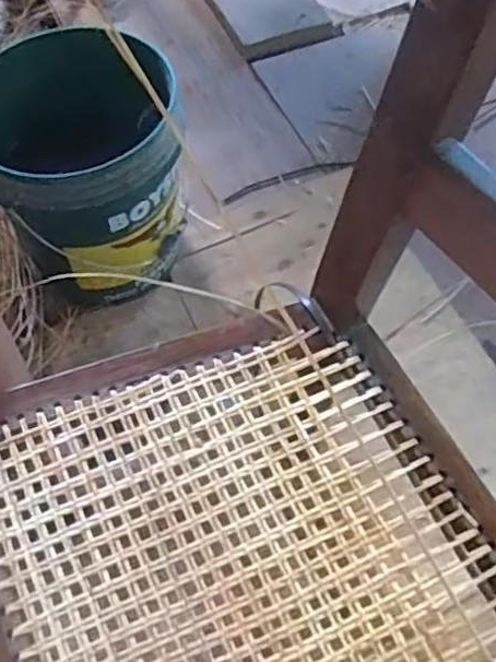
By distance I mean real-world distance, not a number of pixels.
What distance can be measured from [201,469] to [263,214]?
2.345 feet

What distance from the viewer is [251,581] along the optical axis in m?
0.507

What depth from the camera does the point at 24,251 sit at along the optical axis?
107.4 centimetres

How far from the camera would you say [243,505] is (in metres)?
0.530

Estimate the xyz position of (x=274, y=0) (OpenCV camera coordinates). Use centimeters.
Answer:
(5.7, -72.6, 147.1)

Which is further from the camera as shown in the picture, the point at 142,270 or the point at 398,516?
the point at 142,270

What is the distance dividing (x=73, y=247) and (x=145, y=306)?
17.6 cm

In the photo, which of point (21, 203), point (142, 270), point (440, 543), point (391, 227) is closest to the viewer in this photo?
point (391, 227)

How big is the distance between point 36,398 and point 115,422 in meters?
0.068

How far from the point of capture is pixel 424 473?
555 mm

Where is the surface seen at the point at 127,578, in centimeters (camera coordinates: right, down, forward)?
(-8.8, 17.6, 49.8)

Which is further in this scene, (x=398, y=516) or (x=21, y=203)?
(x=21, y=203)

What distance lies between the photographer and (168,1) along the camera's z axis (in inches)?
57.60

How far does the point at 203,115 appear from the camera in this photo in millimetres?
1273

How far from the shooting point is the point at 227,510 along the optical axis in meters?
0.527

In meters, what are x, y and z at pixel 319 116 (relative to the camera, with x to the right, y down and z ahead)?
(0.133, -0.410, 1.300)

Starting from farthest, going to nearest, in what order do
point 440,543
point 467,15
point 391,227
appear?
point 440,543 > point 391,227 > point 467,15

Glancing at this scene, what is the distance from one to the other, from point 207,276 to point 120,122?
0.284 meters

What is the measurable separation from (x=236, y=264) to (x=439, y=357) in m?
0.343

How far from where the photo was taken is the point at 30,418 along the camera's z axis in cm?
54.0

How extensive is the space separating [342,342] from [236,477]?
0.148 m

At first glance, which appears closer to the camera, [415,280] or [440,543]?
[440,543]

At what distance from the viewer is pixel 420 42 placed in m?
0.387
